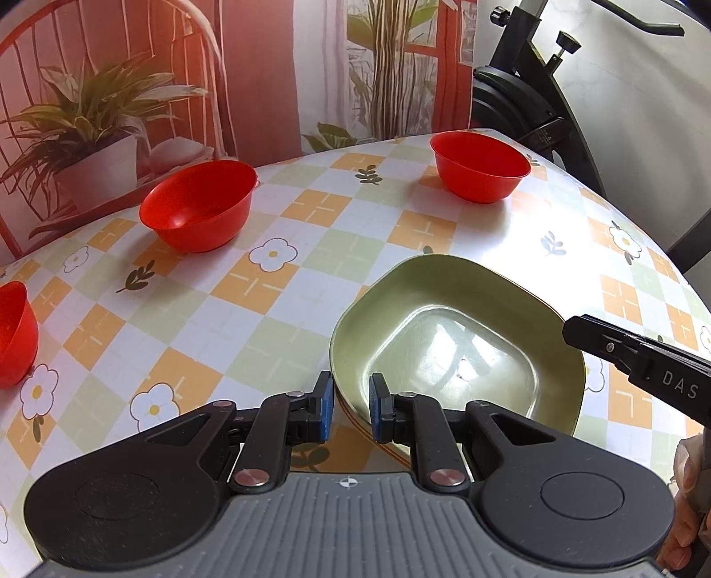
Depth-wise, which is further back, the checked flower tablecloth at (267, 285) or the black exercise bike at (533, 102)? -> the black exercise bike
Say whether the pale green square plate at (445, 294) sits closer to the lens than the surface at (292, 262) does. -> yes
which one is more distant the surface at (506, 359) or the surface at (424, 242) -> the surface at (424, 242)
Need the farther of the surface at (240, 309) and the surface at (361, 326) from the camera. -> the surface at (240, 309)
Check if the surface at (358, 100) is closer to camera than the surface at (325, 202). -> no
